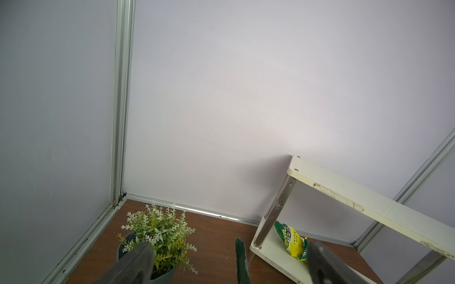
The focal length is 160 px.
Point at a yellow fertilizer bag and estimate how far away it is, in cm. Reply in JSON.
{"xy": [297, 245], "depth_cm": 54.6}
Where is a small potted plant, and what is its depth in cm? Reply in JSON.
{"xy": [157, 227], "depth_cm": 34.7}
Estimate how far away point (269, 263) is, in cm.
51.1
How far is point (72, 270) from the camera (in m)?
0.380
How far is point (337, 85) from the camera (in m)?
0.525
